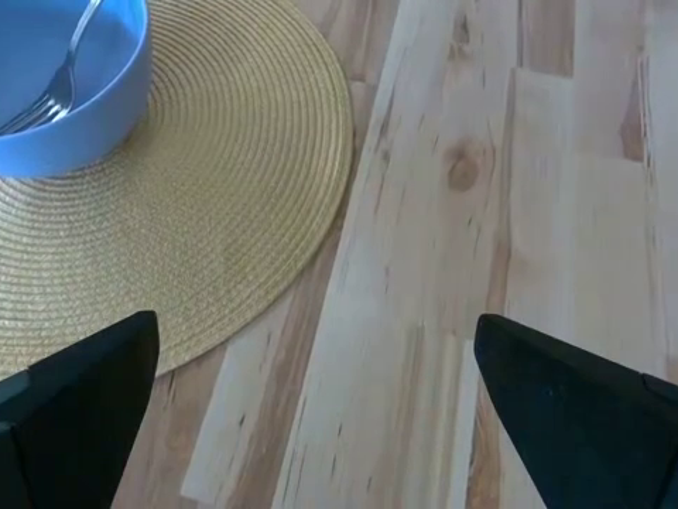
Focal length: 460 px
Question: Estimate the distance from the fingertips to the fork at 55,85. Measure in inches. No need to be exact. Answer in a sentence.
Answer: From the end effector fingertips to the fork at 55,85 it is 11 inches.

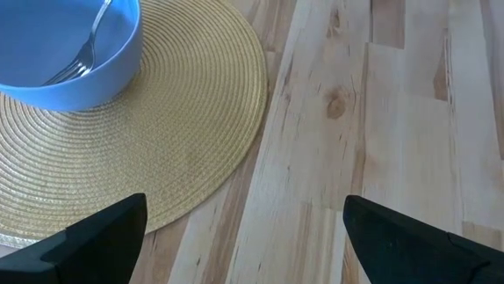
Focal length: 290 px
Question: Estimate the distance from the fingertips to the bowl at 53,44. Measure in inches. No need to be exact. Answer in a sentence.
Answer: From the end effector fingertips to the bowl it is 12 inches.

